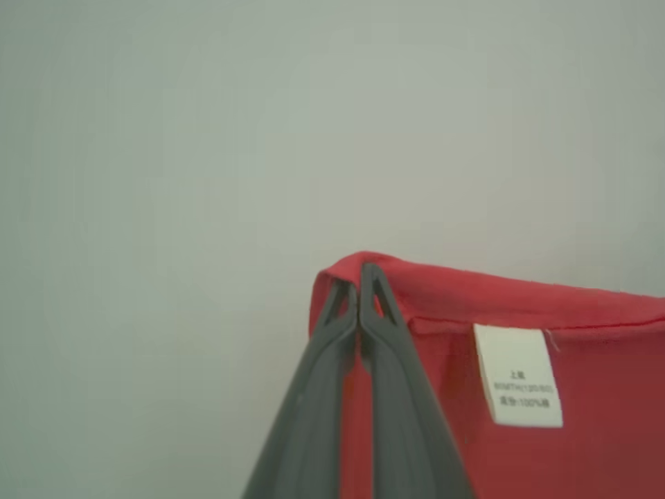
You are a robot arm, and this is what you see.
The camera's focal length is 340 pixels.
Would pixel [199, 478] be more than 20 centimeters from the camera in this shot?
yes
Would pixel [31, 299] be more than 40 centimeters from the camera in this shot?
no
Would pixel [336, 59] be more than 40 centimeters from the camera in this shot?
no
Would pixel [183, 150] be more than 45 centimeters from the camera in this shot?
no
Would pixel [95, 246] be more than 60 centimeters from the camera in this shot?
no
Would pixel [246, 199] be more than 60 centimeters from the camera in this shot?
no
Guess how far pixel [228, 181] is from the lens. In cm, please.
31.7 centimeters
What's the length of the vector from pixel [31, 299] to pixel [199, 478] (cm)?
21.1 centimeters
